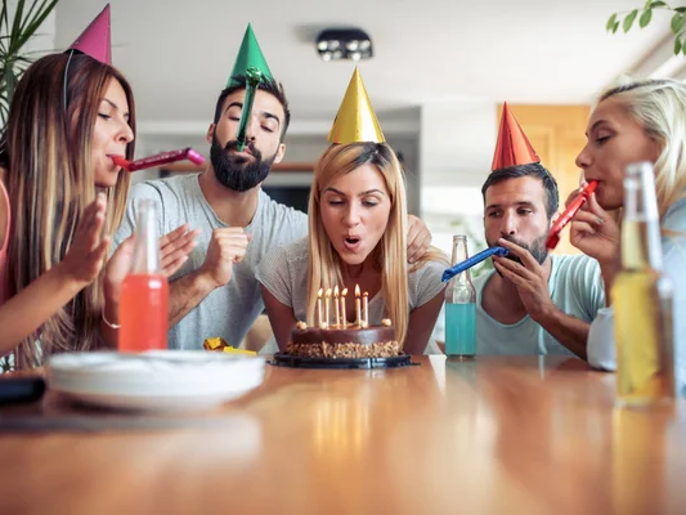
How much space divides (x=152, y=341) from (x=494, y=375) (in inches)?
22.6

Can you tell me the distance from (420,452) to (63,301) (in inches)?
33.1

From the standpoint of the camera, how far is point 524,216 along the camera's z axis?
6.90 feet

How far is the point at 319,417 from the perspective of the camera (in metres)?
0.76

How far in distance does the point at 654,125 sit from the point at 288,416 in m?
1.18

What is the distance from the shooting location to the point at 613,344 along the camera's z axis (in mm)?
1238

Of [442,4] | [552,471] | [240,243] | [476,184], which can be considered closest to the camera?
[552,471]

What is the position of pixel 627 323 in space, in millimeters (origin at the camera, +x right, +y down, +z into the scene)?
(301, 70, 741)

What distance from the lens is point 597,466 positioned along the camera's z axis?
525 mm

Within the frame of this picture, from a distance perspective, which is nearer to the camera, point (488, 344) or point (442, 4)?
point (488, 344)

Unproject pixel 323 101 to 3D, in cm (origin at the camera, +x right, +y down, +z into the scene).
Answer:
(-16, -133, 602)

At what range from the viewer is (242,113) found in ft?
7.41

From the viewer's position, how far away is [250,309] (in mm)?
2347

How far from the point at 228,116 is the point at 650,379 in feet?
6.10

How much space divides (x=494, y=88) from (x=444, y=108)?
0.57m

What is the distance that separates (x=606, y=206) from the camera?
1671mm

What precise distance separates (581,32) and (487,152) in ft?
5.85

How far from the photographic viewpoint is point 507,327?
2.06 meters

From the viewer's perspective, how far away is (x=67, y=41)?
15.2 feet

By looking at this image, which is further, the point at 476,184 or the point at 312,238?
the point at 476,184

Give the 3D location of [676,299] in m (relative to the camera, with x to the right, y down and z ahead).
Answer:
(0.60, 0.07, 1.25)

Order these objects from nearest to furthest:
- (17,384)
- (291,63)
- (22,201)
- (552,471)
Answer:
(552,471) < (17,384) < (22,201) < (291,63)

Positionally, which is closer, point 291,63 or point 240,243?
point 240,243
